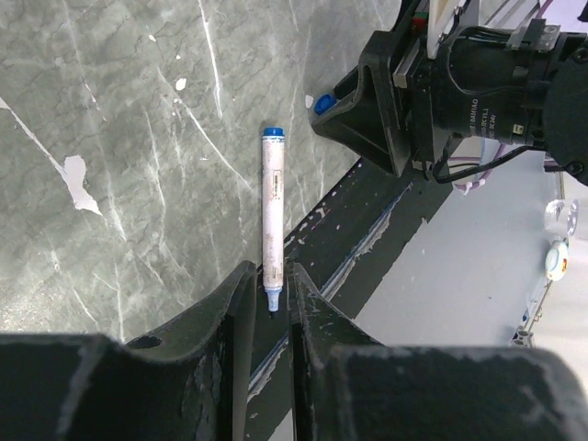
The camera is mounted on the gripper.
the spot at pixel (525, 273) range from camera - 695 millimeters
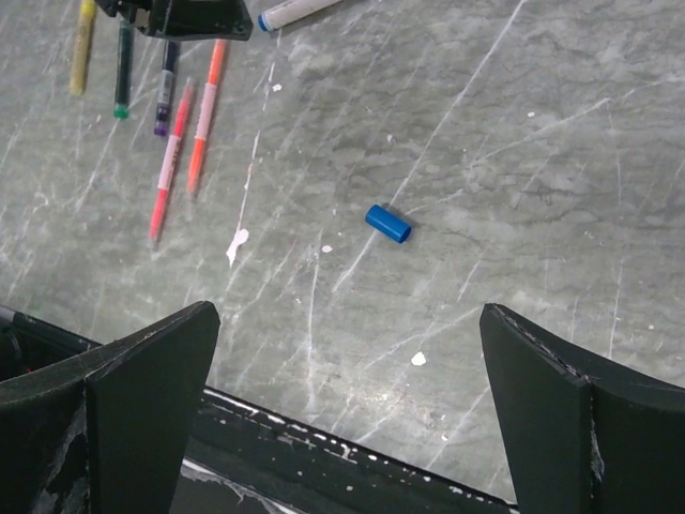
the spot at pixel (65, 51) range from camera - 494 millimeters
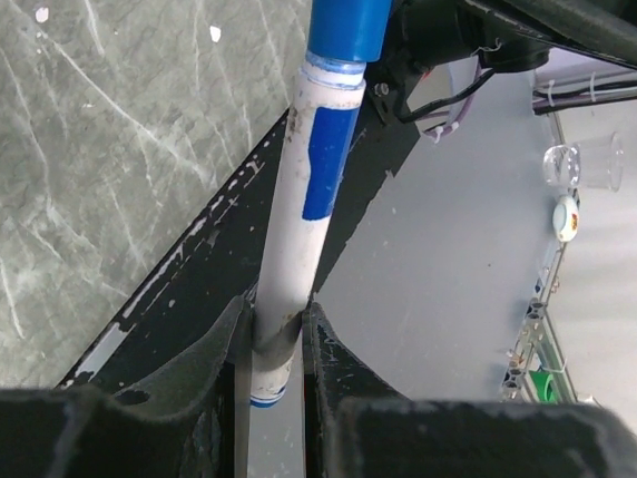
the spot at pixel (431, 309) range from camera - 518 millimeters
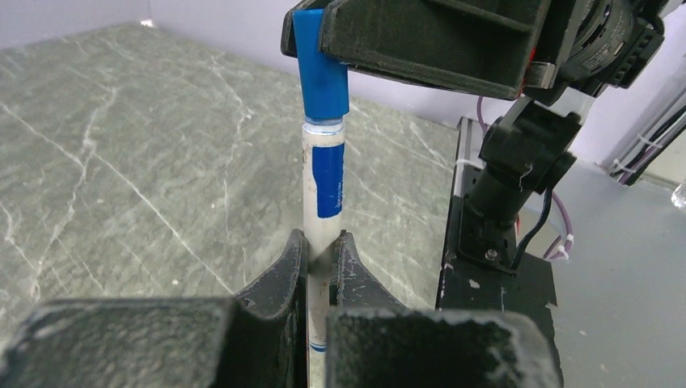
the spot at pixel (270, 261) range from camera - 335 millimeters
